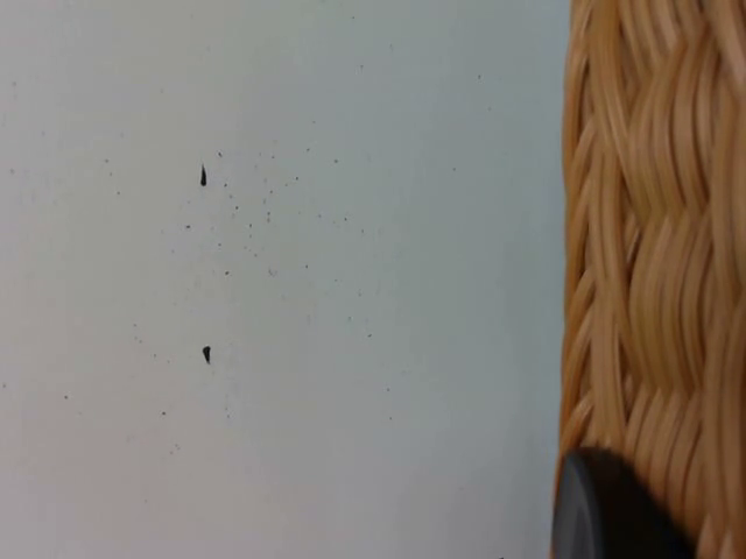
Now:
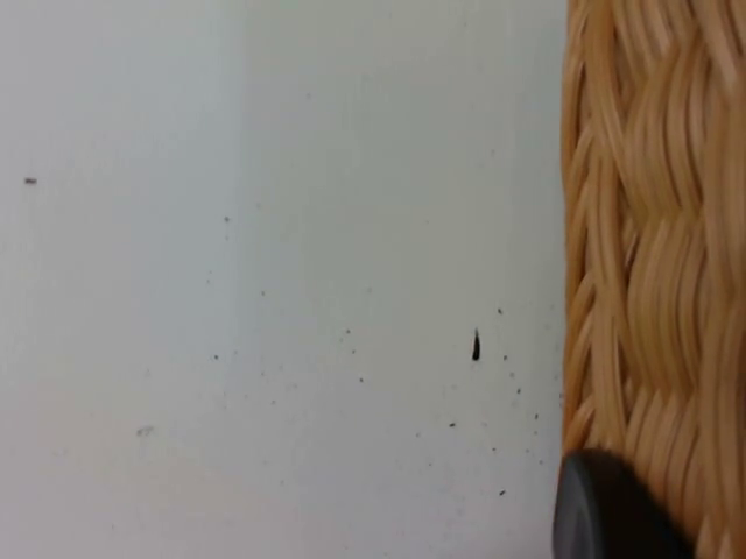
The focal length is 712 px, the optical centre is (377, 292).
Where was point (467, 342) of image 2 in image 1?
[196, 173]
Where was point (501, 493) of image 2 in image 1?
[225, 271]
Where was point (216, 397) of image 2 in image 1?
[13, 199]
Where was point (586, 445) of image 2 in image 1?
on the gripper
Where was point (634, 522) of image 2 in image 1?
on the gripper
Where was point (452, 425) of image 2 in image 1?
[187, 226]
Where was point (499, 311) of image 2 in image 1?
[218, 154]
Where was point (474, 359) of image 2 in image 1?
[202, 185]
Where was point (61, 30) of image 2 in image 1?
out of view
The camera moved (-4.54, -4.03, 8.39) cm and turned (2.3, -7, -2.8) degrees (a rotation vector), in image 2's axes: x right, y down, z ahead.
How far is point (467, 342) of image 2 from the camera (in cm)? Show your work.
In image 1: (196, 173)
Lens distortion: small
With the camera's turn undone = (196, 173) rotated by (-2.3, 7, 2.8) degrees = (292, 198)
Disparity in x = 292 - 467 = -175 px
Pixels from centre = 292 - 377 = -85 px
Depth = (focal length · move right - pixels from centre · move ahead) / disparity = (712 · (-4.54) - (-85) · 8.39) / (-175) = (-3232.48 - (-713.15)) / (-175) = -2519.33 / (-175) = 14.4 cm
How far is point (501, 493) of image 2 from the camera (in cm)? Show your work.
In image 1: (225, 271)
Lens distortion: small
With the camera's turn undone = (225, 271) rotated by (-2.3, 7, 2.8) degrees = (315, 295)
Disparity in y = 295 - 493 = -198 px
Pixels from centre = 295 - 292 = 3 px
Depth = (focal length · move down - pixels from centre · move ahead) / disparity = (712 · (-4.03) - 3 · 8.39) / (-198) = (-2869.36 - 25.17) / (-198) = -2894.53 / (-198) = 14.6 cm
